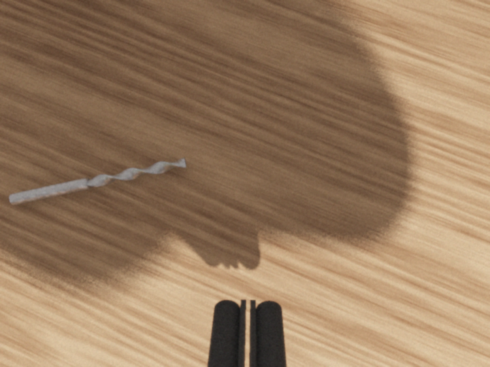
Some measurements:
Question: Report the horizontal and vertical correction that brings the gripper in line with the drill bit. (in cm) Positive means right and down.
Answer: [-5.1, -2.1]

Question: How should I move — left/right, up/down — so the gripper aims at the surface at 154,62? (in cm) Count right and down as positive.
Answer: [-3.3, -5.3]

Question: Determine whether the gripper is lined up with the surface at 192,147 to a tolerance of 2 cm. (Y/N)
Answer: N.

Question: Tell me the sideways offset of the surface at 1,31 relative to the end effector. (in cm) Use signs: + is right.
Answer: -8.9

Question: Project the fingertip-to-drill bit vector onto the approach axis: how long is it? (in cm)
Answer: 3.5

